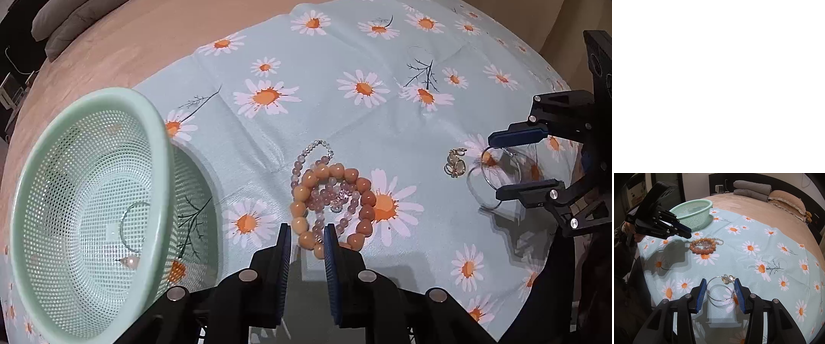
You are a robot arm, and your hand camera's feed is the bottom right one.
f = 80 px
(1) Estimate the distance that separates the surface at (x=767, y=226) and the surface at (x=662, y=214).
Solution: The surface at (x=767, y=226) and the surface at (x=662, y=214) sit about 39.8 centimeters from each other.
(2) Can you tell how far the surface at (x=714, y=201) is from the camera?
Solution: The range from the camera to the surface at (x=714, y=201) is 61.3 centimeters.
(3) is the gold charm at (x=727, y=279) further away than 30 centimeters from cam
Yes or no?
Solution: No
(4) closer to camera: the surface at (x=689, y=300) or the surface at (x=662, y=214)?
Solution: In the comparison between the surface at (x=689, y=300) and the surface at (x=662, y=214), the closer to the camera is the surface at (x=689, y=300).
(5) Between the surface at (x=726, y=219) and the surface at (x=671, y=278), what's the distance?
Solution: In the real scene, the surface at (x=726, y=219) and the surface at (x=671, y=278) are separated by 31.3 centimeters, point to point.
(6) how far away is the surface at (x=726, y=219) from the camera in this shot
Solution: The surface at (x=726, y=219) is at a depth of 32.8 centimeters.
